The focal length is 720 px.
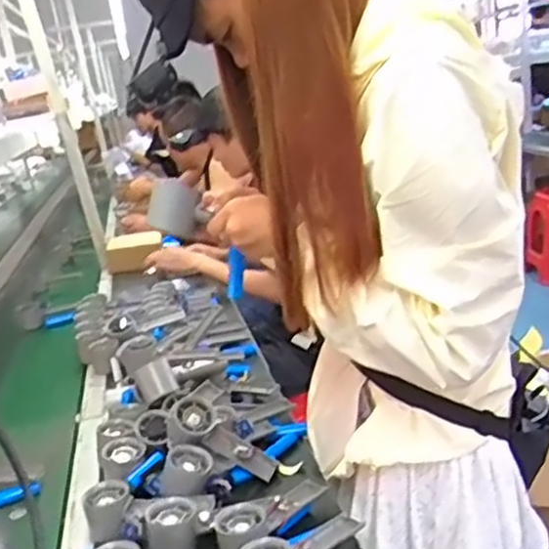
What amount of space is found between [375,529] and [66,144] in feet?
5.272

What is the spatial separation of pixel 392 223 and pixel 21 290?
1686 millimetres

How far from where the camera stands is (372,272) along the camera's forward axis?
28.18 inches

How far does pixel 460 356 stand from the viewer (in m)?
0.694

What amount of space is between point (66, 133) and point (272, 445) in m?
1.372

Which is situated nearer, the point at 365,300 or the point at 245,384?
the point at 365,300

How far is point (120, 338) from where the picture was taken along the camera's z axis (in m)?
1.398

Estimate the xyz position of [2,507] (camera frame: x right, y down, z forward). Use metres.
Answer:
(-0.367, 0.315, 0.971)

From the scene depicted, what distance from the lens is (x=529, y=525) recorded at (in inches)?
34.51

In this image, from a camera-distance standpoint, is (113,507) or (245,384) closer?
(113,507)

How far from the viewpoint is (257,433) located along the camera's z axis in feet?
3.368

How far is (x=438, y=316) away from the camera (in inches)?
27.09

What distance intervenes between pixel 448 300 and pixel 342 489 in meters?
0.340

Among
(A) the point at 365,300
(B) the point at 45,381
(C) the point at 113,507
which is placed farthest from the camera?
(B) the point at 45,381

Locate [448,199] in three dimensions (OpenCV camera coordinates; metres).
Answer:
(0.159, -0.068, 0.657)

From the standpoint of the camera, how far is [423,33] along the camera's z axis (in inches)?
26.28

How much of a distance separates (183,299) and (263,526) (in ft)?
3.031

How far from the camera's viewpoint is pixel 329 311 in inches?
29.24

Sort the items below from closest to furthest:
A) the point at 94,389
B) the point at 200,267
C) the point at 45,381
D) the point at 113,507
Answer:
the point at 113,507 → the point at 94,389 → the point at 45,381 → the point at 200,267

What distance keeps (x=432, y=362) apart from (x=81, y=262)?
182.9 centimetres

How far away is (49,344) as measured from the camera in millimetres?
1644

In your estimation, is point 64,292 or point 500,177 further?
point 64,292

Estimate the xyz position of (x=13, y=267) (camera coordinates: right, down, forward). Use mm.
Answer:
(-767, -20, 2152)
